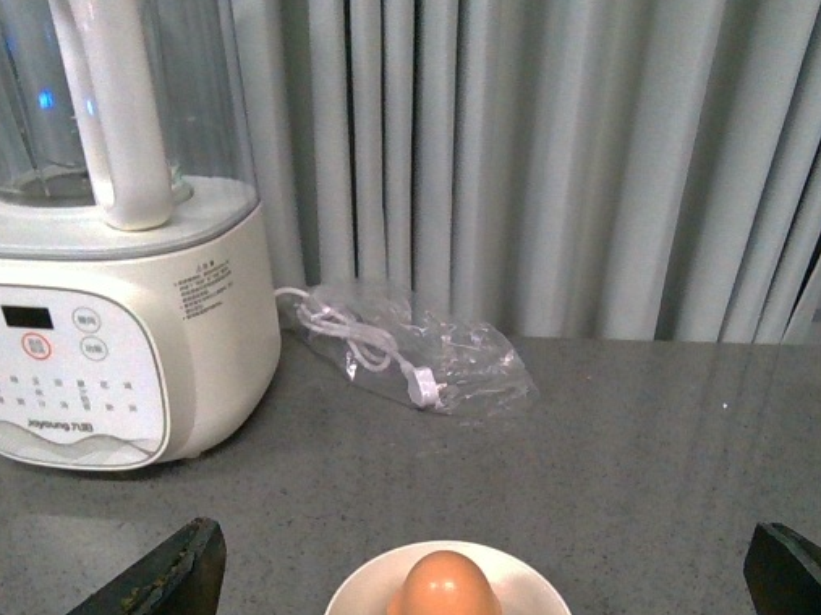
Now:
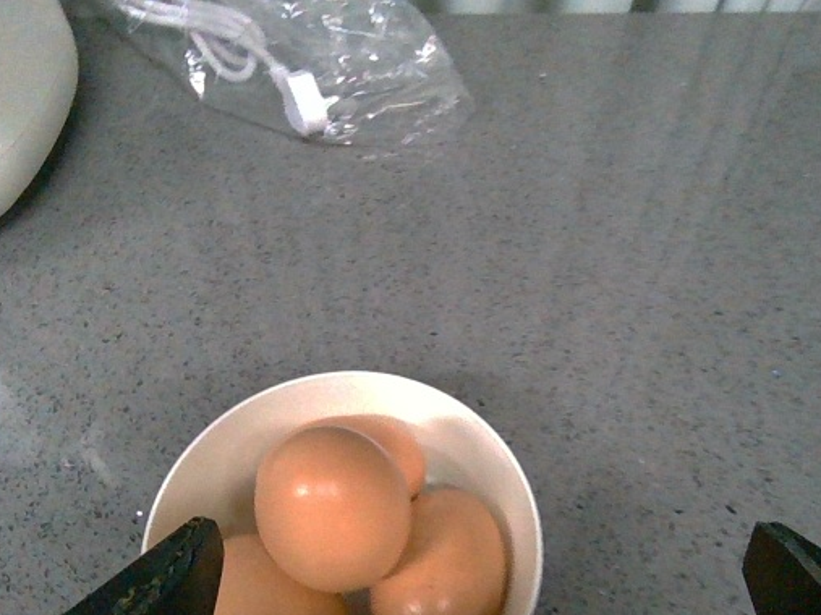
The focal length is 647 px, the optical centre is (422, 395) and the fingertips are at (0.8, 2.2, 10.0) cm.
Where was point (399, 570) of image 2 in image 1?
out of view
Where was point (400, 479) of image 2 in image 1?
[491, 594]
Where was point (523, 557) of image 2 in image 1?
out of view
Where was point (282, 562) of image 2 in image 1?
out of view
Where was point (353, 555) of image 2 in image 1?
out of view
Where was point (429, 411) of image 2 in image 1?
[506, 570]
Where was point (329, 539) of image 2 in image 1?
out of view
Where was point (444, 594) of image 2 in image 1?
out of view
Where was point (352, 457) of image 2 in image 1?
[463, 569]
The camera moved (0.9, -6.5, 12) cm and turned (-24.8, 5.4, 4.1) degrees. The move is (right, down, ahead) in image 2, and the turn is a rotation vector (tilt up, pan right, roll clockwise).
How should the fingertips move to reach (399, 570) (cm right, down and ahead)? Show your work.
In image 1: out of view, so can't triangulate
Depth by eye: about 18.7 cm
Right of the camera = (x - centre x) * depth / focal length = (399 - 422) * 18.7 / 647 = -0.7 cm
Down from the camera = (y - centre y) * depth / focal length = (570 - 395) * 18.7 / 647 = 5.1 cm
From the fingertips = (right, down, depth) - fingertips = (-0.7, 5.1, 18.7) - (0.8, 2.2, 10.0) = (-1.5, 2.9, 8.7) cm
Would the fingertips close on that exact spot? no
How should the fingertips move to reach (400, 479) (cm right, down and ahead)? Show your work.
In image 1: (491, 594)
Lens distortion: small
With the camera's turn undone = (491, 594) rotated by (24.8, -5.4, -4.1) degrees = (431, 304)
Parallax in y = 304 - 479 = -175 px
Pixels from centre = 304 - 395 = -91 px
Depth = (focal length * move down - pixels from centre * move ahead) / parallax = (647 * (-6.5) - (-91) * 12) / (-175) = (-4205.5 - (-1092)) / (-175) = -3113.5 / (-175) = 17.8 cm
Right of the camera = (x - centre x) * depth / focal length = (400 - 422) * 17.8 / 647 = -0.6 cm
Down from the camera = (y - centre y) * depth / focal length = (479 - 395) * 17.8 / 647 = 2.3 cm
From the fingertips = (right, down, depth) - fingertips = (-0.6, 2.3, 17.8) - (0.8, 2.2, 10.0) = (-1.4, 0.1, 7.8) cm
Would the fingertips close on that exact spot? no
